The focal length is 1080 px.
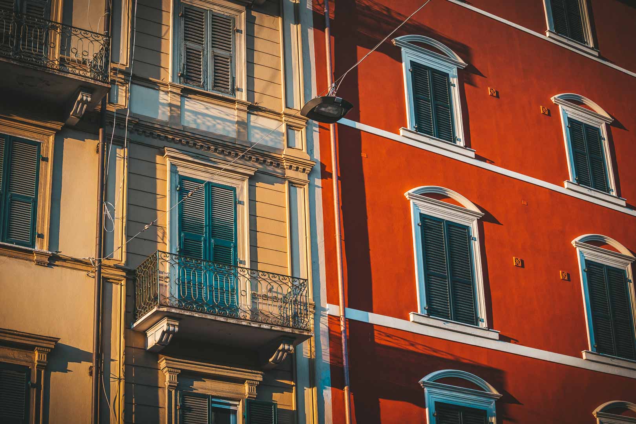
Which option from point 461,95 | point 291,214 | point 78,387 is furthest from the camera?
point 461,95

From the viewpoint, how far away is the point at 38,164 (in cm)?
1709

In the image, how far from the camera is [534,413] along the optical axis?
65.7 feet

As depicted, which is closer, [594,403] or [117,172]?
[117,172]

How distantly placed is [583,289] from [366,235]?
5.18 meters

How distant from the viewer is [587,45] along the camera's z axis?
2555 cm

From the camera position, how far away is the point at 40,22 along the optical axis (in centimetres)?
1742

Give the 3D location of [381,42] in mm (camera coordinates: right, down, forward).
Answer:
(1244, -3346, 21406)

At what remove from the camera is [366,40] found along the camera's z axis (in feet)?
70.7

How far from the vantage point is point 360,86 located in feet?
68.9

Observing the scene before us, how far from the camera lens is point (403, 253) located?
19891 mm

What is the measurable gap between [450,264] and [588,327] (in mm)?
3364

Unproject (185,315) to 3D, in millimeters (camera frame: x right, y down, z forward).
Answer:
(-1973, 1539, 16188)

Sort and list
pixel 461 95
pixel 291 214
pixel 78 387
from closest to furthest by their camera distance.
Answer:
1. pixel 78 387
2. pixel 291 214
3. pixel 461 95

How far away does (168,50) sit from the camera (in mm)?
19188

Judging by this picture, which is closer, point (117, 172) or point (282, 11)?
point (117, 172)

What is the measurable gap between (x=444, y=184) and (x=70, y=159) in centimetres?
741

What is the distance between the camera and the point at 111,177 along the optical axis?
17.5m

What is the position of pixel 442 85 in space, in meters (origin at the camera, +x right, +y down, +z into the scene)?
(2.55, -2.60, 22.27)

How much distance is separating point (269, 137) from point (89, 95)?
3584 millimetres

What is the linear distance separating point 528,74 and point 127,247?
1075 centimetres

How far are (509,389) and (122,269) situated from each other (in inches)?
297

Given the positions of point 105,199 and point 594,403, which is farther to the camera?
point 594,403
